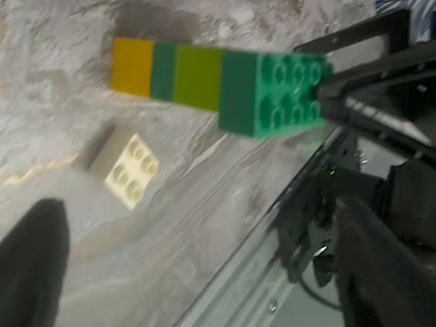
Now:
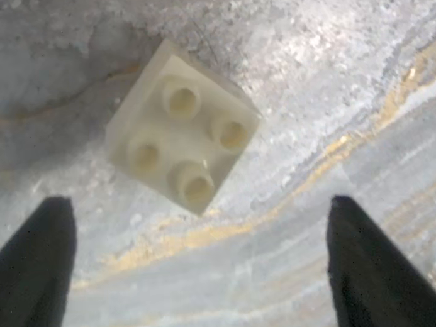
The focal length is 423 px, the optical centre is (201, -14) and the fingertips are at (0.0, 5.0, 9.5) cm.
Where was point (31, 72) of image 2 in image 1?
[59, 141]
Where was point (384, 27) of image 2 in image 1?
[189, 127]
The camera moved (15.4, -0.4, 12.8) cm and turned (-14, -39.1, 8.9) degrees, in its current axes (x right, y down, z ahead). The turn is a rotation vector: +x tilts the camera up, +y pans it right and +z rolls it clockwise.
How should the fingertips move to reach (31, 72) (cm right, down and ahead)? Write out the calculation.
In image 1: (59, 141)
Lens distortion: small
Without the rotation = (59, 141) rotated by (14, 39.1, -8.9) degrees = (377, 27)
Disparity in x = 377 - 31 = 346 px
Pixels from centre = 377 - 201 = 176 px
Depth = (focal length · move right - pixels from centre · move ahead) / disparity = (423 · 15.4 - 176 · 12.8) / 346 = (6514.2 - 2252.8) / 346 = 4261.4 / 346 = 12.3 cm
Right of the camera ≈ -4.9 cm
Down from the camera ≈ 2.3 cm
From the fingertips = (right, down, depth) - fingertips = (-4.9, 2.3, 12.3) - (0.0, 5.0, 9.5) = (-4.9, -2.7, 2.8) cm
Between the fingers? no
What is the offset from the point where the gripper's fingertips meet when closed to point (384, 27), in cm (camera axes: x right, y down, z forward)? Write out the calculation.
In image 1: (189, 127)
Lens distortion: small
Without the rotation = (189, 127) rotated by (14, 39.1, -8.9) degrees = (537, 11)
Disparity in x = 537 - 384 = 153 px
Pixels from centre = 537 - 201 = 336 px
Depth = (focal length · move right - pixels from centre · move ahead) / disparity = (423 · 15.4 - 336 · 12.8) / 153 = (6514.2 - 4300.8) / 153 = 2213.4 / 153 = 14.5 cm
Right of the camera = (x - centre x) · depth / focal length = (384 - 201) · 14.5 / 423 = 6.3 cm
Down from the camera = (y - centre y) · depth / focal length = (27 - (-14)) · 14.5 / 423 = 1.4 cm
From the fingertips = (right, down, depth) - fingertips = (6.3, 1.4, 14.5) - (0.0, 5.0, 9.5) = (6.3, -3.6, 5.0) cm
Between the fingers? no
